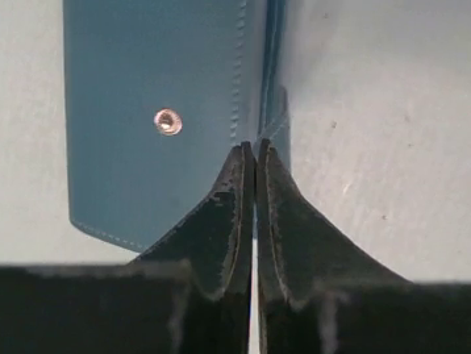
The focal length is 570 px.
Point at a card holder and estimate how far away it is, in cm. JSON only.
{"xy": [173, 9], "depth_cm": 17.2}
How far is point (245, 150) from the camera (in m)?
0.138
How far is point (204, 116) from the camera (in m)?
0.179
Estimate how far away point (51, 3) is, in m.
0.210
